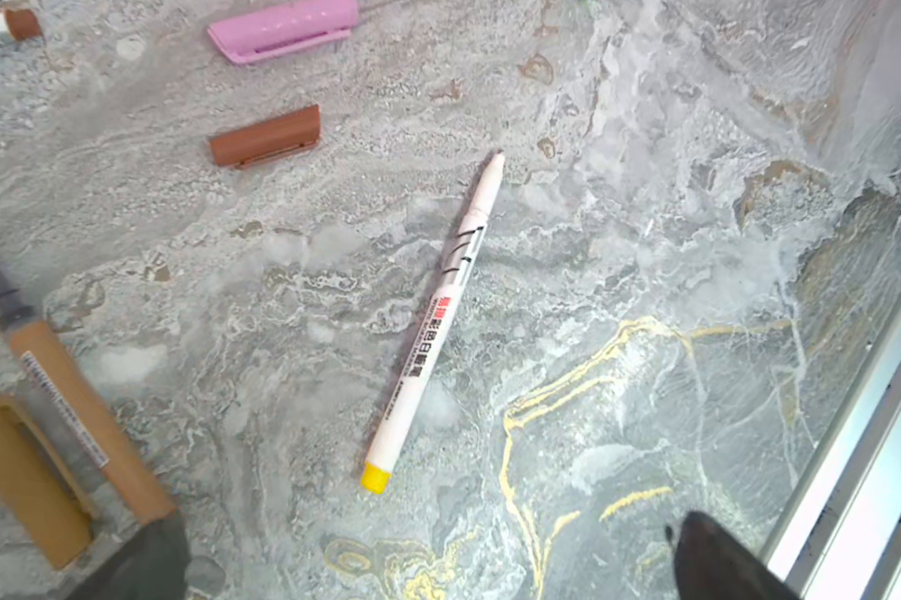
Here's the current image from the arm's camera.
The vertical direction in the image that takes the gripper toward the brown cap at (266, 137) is up.
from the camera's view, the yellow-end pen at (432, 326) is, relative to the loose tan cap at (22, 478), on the right.
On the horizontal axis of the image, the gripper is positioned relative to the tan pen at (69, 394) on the right.
